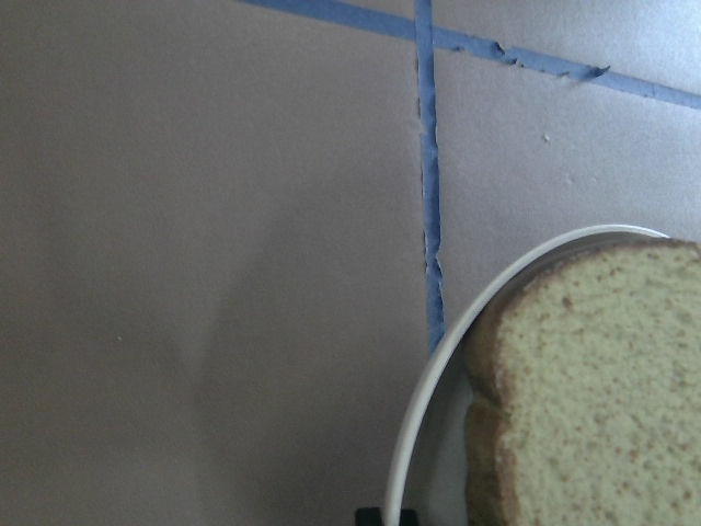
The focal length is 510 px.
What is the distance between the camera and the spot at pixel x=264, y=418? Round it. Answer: 20 cm
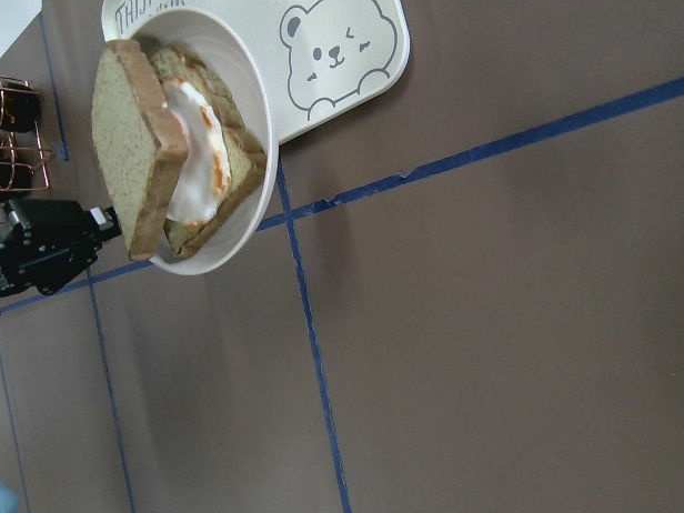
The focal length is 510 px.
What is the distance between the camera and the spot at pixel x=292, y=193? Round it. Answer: 47 cm
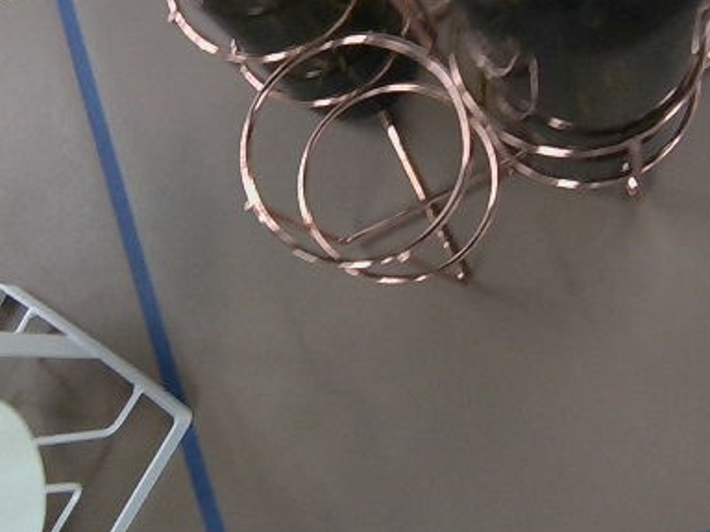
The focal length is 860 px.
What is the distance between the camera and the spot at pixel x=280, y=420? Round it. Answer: 41 cm
